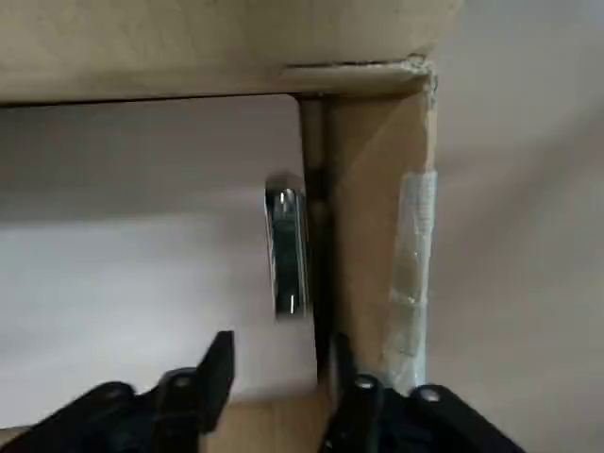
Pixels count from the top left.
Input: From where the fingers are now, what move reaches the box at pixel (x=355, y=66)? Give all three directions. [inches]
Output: In the tool frame, the box is offset from the fingertips by 1.1 in to the right, 4.4 in up and 0.4 in back.
